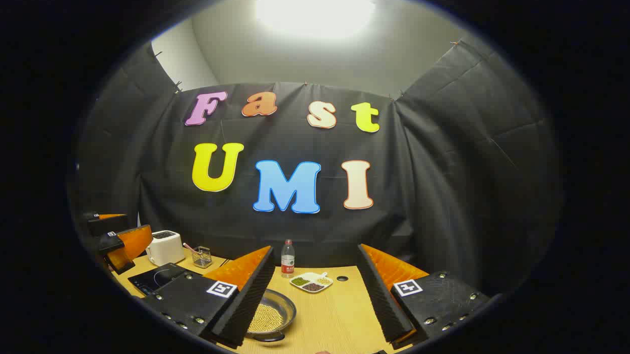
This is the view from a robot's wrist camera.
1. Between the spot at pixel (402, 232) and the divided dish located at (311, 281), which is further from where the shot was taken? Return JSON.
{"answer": "spot at pixel (402, 232)"}
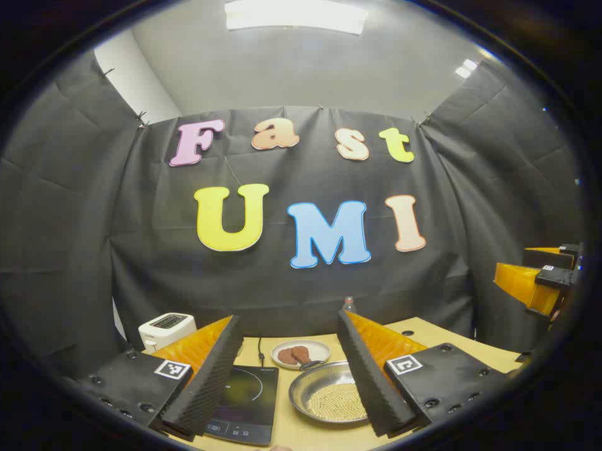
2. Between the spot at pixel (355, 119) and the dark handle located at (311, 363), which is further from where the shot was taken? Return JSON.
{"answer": "spot at pixel (355, 119)"}
